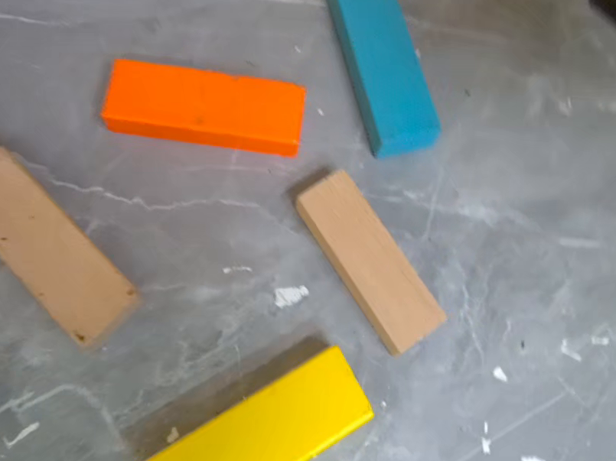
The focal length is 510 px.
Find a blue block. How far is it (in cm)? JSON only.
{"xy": [389, 83], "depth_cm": 23.7}
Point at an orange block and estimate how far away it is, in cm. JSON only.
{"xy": [164, 102], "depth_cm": 23.0}
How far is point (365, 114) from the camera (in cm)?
24.1
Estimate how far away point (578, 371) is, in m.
0.22
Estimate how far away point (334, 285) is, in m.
0.23
